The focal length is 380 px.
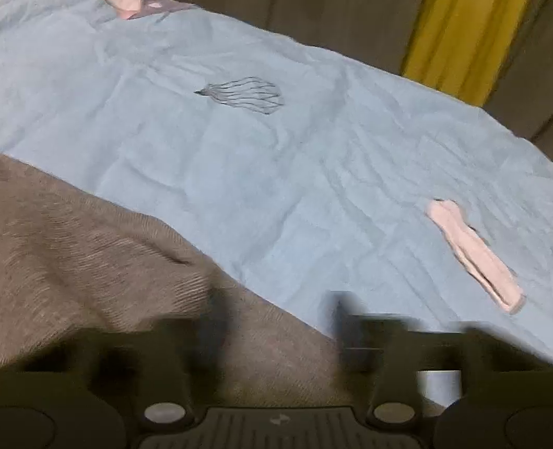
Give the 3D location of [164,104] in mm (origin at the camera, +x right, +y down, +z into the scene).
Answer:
(-76, -81, 248)

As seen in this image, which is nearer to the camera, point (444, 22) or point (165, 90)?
point (165, 90)

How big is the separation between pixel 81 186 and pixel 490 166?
308mm

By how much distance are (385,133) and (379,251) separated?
0.115m

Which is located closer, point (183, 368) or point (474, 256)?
point (183, 368)

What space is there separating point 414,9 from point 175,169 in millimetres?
859

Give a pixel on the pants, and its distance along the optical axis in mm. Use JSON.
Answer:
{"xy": [13, 230], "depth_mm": 133}

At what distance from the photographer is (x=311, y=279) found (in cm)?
18.4

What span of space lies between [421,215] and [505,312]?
79 mm

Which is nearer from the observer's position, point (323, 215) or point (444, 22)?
point (323, 215)

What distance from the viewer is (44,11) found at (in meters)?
0.314

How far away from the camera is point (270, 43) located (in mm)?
344

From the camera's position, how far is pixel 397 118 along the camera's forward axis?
299 mm

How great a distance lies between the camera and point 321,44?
99.5 centimetres

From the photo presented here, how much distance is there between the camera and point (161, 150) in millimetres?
218

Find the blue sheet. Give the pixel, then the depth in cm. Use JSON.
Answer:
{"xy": [275, 146], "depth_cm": 23.8}

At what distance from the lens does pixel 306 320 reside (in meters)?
0.168

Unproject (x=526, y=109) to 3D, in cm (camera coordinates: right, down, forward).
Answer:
(66.5, -29.6, 84.5)

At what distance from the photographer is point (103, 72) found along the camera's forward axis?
0.262 metres
